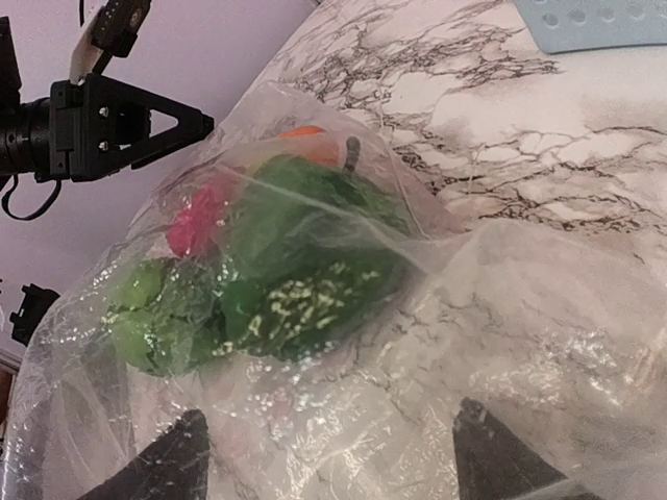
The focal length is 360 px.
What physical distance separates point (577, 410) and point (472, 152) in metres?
0.12

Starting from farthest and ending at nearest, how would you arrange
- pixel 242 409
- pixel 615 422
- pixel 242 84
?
1. pixel 242 84
2. pixel 242 409
3. pixel 615 422

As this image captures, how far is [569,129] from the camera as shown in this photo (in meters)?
0.12

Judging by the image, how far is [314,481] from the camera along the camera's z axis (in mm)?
131

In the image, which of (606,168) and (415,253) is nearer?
(606,168)

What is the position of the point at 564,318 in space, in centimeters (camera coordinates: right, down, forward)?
(7.7, 2.3, 9.7)

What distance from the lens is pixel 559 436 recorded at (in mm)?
80

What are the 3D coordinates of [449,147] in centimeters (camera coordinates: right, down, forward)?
(6.3, -5.1, 17.1)

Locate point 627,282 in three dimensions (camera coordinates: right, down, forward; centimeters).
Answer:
(9.6, 1.1, 8.5)

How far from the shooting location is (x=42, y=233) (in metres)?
0.53

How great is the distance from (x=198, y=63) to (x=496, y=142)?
0.63 metres

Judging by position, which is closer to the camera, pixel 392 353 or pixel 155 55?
pixel 392 353

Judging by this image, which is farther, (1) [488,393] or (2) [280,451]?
(2) [280,451]

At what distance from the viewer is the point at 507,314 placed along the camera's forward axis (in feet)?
0.37

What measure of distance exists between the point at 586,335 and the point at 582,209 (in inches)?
1.84

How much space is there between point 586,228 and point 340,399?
4.69 inches

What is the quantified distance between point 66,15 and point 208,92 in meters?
0.33

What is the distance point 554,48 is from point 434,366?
16.5 centimetres

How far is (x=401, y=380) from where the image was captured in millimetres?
130

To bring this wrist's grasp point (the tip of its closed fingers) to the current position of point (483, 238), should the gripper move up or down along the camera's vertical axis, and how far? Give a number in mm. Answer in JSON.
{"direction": "up", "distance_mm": 55}

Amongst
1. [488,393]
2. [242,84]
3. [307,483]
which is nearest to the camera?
[488,393]

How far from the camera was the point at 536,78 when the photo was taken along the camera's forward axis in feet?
0.48

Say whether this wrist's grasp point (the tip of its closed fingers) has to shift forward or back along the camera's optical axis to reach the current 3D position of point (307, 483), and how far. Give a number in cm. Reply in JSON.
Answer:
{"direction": "forward", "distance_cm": 3.8}

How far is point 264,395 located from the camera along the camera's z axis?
0.573 ft

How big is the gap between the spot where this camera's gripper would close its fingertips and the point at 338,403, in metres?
0.05

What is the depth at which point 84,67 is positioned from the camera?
0.19 meters

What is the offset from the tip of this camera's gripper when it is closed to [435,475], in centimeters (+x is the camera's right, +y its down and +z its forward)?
(3.6, 2.5, 0.7)
